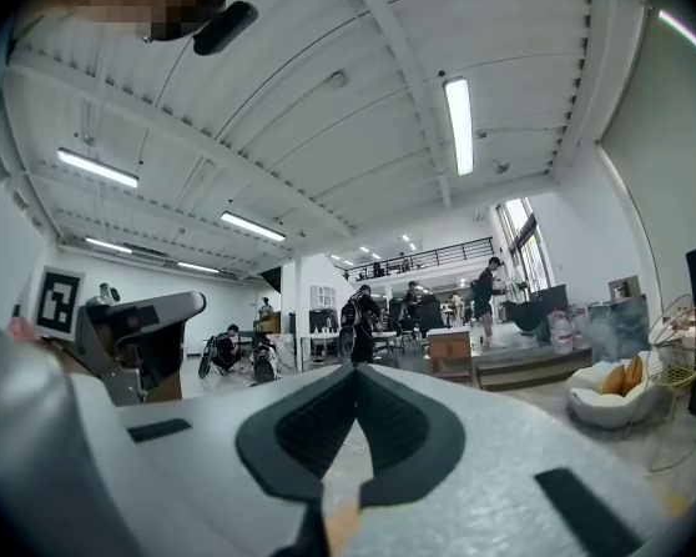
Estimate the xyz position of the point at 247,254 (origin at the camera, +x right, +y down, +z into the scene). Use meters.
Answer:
(-2.694, -0.635, 4.676)

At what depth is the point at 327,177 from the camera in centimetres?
230.7

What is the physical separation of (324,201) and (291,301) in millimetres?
3073

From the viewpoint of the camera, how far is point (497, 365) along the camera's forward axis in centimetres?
198.4

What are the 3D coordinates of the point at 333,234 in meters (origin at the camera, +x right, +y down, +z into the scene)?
(-0.313, -0.956, 3.960)

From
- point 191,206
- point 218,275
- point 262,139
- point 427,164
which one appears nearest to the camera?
point 262,139

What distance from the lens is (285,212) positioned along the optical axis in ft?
10.074

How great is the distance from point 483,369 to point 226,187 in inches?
170.23

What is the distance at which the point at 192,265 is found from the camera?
4497 mm

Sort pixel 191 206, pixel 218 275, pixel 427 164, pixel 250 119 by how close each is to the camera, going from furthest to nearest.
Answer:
pixel 218 275 → pixel 191 206 → pixel 427 164 → pixel 250 119

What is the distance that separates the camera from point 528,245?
3958 millimetres

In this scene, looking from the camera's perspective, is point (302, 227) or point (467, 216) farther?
point (467, 216)

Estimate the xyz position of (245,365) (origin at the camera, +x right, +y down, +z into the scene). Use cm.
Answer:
(-254.5, 215.3, 412.1)

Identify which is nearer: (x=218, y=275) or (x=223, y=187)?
(x=223, y=187)

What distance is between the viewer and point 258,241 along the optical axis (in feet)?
13.209

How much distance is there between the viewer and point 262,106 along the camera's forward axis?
1.244 m

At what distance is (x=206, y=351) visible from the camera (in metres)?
3.141

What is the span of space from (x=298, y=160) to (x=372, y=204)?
1.422 meters

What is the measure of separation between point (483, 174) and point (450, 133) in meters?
1.065

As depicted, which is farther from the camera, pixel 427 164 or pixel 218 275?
pixel 218 275

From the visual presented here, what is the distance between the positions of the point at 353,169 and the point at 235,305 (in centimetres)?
574.7

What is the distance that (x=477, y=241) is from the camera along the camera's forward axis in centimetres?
540.1

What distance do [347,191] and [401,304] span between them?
8.211 ft
